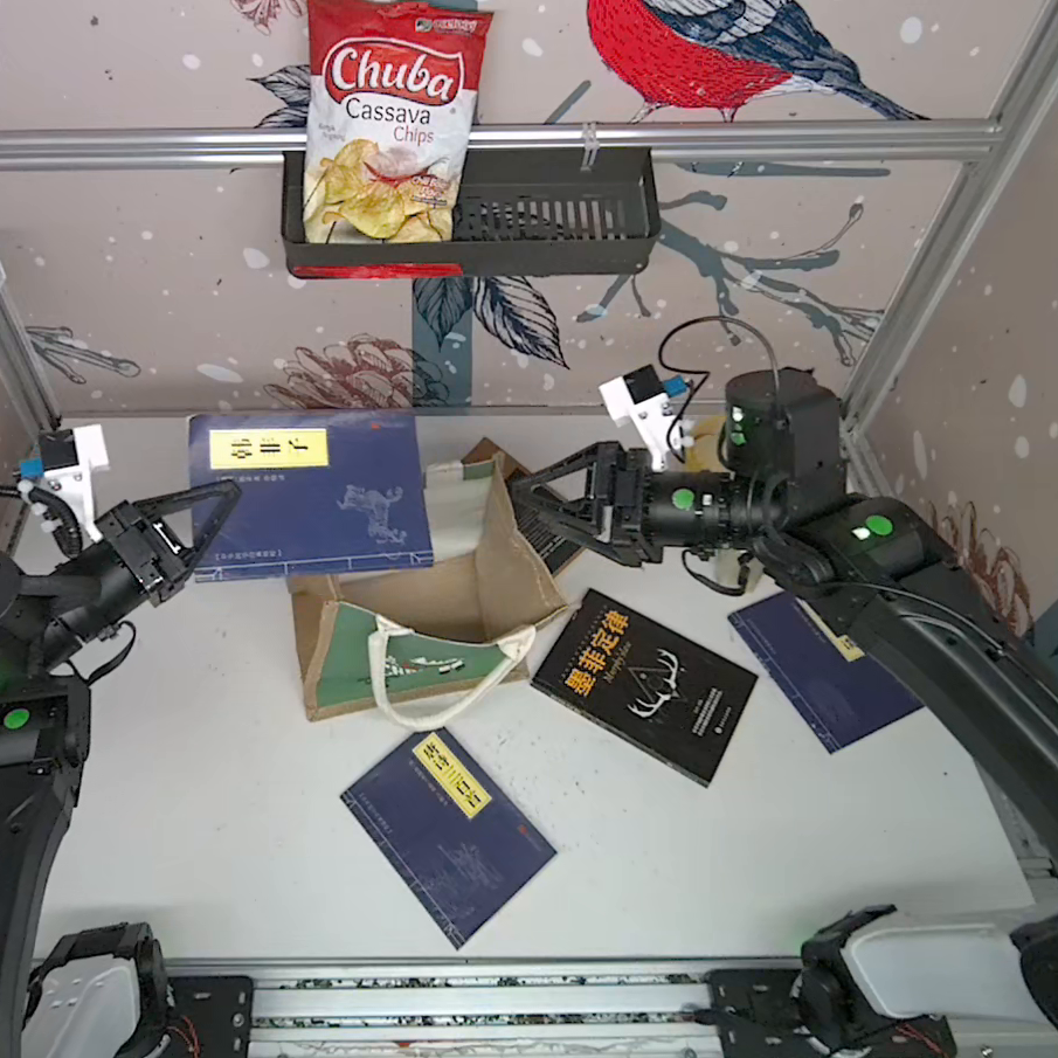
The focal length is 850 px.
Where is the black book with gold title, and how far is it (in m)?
(671, 695), 0.935 m
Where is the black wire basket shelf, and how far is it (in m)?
(521, 211), 1.087 m
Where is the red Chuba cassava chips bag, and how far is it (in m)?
(387, 139), 0.863 m
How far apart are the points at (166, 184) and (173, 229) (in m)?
0.062
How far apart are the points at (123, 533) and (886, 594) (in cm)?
48.6
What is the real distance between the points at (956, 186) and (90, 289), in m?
1.074
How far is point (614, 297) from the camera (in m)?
1.150
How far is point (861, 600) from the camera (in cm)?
50.5
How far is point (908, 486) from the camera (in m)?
1.161
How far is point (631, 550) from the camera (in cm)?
63.7
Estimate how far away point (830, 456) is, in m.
0.553
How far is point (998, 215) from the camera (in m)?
0.989
